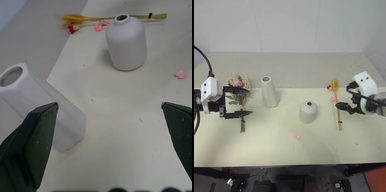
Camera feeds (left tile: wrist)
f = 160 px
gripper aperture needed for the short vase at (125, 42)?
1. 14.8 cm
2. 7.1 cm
2
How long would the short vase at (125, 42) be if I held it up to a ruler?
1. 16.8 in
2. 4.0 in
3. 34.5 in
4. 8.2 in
2
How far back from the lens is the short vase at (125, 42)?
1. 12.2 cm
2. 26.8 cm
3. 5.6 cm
2
